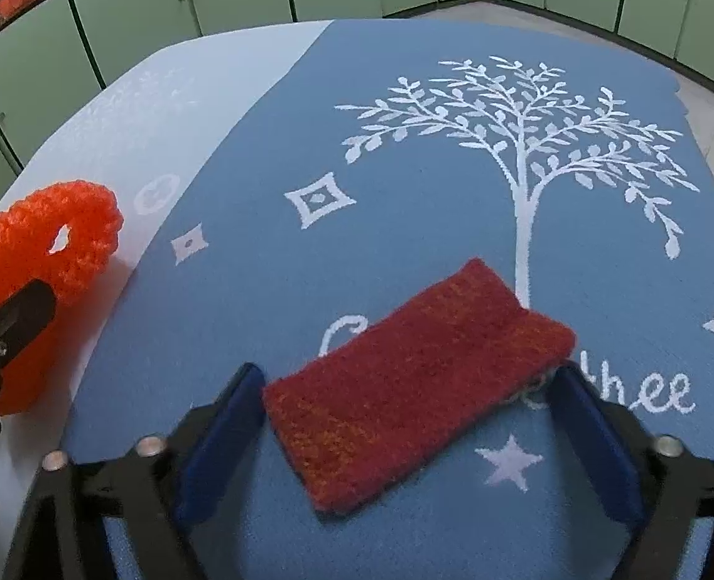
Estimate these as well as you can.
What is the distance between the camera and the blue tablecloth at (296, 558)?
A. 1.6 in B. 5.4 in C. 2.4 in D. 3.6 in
D.
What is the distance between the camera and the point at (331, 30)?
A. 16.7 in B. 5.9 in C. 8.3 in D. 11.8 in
D.
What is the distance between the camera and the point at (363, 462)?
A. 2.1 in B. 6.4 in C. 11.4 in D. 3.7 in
D.
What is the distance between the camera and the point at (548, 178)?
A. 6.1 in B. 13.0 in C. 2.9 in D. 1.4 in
A.
